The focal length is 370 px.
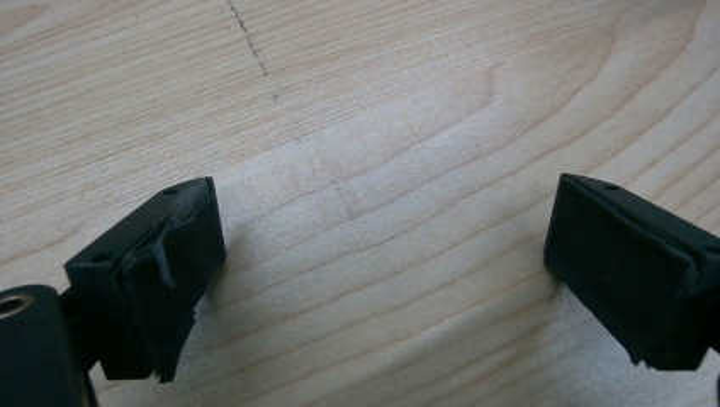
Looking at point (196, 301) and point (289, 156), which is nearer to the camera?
point (196, 301)

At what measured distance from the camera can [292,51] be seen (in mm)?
131

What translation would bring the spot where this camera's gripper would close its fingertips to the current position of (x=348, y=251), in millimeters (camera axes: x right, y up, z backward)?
(-13, -11, 9)

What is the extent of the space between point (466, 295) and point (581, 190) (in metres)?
0.039

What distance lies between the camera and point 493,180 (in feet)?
0.366

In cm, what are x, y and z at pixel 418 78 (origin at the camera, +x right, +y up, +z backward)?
(2.0, 4.3, -12.6)

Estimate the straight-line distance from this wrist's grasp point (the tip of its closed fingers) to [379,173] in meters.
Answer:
0.012

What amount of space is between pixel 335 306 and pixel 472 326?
0.036 m

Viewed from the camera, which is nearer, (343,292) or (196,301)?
(196,301)

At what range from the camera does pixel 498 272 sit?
10.1 centimetres

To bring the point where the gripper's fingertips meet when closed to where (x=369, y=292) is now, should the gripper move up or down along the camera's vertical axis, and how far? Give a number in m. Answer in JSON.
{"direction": "down", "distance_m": 0.022}

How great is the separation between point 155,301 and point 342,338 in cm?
4.6

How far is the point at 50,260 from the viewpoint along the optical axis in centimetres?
10.1

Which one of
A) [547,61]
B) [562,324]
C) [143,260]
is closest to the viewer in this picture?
[143,260]

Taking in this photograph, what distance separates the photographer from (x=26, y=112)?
0.392 feet

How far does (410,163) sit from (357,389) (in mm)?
64

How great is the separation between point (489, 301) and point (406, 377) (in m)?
0.029

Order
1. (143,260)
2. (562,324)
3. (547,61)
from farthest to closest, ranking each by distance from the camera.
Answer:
(547,61) → (562,324) → (143,260)

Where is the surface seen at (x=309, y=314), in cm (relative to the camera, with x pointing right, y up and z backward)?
(-1.3, -2.9, -9.6)

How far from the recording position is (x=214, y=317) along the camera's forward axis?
9.6 centimetres

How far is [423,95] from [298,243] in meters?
0.064

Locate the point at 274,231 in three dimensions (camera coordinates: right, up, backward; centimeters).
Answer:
(-2.4, -0.8, -10.5)

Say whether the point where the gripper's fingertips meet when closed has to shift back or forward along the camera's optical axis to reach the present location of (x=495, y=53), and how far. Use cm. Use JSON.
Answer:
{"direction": "forward", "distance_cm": 2.0}

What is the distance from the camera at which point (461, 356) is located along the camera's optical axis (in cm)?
9.2

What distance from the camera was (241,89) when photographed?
0.408 ft

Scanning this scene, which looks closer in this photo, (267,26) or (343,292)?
(343,292)

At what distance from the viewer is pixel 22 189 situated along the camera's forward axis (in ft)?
0.358
